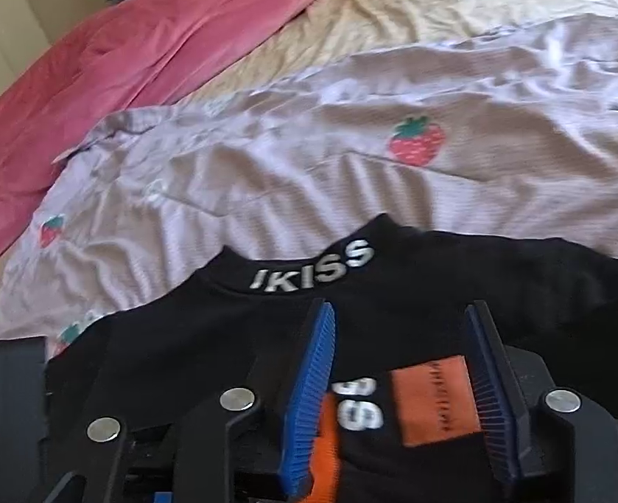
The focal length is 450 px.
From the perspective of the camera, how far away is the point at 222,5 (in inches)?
33.74

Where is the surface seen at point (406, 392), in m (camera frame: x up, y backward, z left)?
(-0.080, -0.242, -0.052)

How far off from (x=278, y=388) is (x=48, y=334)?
464 mm

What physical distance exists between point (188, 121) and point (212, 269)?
36.8cm

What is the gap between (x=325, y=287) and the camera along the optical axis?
0.318m

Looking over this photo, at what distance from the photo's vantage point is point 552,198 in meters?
0.290

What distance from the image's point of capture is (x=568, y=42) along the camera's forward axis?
1.342 feet

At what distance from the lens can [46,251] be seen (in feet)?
1.948

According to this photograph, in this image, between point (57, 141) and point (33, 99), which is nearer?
point (57, 141)

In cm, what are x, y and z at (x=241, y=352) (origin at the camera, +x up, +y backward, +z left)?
(-7.0, -30.8, 4.8)

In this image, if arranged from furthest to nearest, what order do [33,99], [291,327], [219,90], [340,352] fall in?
1. [33,99]
2. [219,90]
3. [291,327]
4. [340,352]

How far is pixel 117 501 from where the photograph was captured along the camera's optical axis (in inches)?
2.50

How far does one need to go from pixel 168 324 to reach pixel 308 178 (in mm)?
185

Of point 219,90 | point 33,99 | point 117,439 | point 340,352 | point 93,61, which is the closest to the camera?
point 117,439

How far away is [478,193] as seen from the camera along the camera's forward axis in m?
0.326

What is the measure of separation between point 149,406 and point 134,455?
0.838 ft

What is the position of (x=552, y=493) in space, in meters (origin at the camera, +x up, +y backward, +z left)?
(-0.043, -0.062, -0.039)

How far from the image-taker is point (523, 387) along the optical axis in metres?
0.079

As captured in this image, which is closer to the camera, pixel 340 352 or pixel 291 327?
pixel 340 352

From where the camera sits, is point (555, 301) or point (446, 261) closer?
point (555, 301)

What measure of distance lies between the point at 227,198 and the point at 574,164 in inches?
12.69

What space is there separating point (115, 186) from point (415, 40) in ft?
1.539

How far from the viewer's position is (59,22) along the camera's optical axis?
2.240 meters
